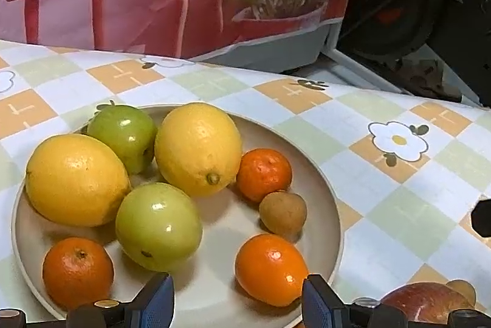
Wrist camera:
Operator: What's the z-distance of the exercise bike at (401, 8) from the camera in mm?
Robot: 1240
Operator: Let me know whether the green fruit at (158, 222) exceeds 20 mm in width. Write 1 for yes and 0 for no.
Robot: 1
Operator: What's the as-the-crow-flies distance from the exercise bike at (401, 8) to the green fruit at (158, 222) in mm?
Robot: 1258
